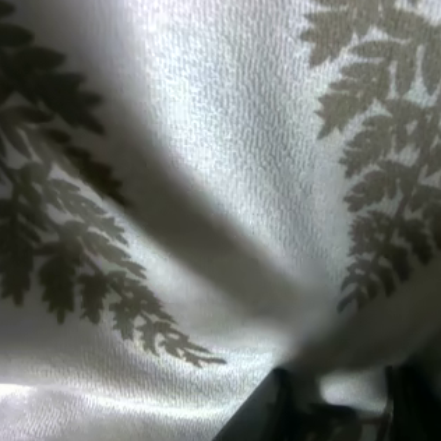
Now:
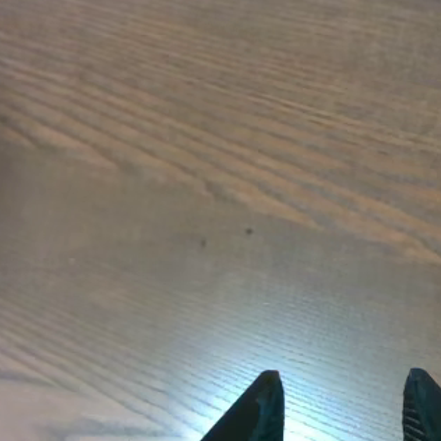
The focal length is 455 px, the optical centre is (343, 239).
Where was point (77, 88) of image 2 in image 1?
out of view
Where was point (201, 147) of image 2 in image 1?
out of view
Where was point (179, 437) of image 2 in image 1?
out of view
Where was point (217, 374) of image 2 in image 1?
out of view
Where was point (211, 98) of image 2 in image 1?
out of view
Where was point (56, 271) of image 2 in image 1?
out of view
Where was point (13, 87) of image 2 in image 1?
out of view
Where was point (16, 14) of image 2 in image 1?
out of view
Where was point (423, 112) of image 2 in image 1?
out of view
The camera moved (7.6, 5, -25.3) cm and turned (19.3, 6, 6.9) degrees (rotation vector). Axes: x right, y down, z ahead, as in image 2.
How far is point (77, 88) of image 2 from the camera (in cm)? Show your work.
In image 1: out of view, so can't triangulate
Estimated depth ≈ 39.9 cm
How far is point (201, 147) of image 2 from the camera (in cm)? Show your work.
In image 1: out of view, so can't triangulate
Estimated depth ≈ 37.2 cm
